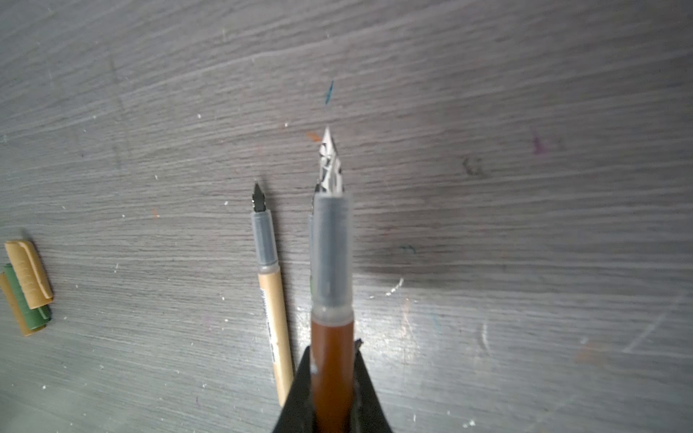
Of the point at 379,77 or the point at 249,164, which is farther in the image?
the point at 249,164

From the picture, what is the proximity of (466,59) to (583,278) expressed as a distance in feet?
0.30

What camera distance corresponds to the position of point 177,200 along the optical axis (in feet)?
0.49

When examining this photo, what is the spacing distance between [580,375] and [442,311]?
57 mm

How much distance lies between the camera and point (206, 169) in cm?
13.9

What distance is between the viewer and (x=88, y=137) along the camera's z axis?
16.5 cm

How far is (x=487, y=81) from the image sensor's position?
9.2 cm

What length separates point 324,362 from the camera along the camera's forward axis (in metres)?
0.06

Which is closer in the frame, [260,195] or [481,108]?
[481,108]

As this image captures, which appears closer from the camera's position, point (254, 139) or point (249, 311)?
point (254, 139)

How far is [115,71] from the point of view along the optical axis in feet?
0.48

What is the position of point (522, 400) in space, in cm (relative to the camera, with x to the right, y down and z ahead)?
(8.6, 7.6, 10.9)

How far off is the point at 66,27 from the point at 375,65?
199mm

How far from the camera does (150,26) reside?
0.438 feet

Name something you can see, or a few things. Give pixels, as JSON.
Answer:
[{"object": "bare brown pen", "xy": [331, 331]}]

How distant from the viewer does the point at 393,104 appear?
10.3 cm

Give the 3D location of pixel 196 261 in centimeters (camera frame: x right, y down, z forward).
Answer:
(-8.6, 2.5, 15.5)

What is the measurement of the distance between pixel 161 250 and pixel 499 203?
0.20 metres
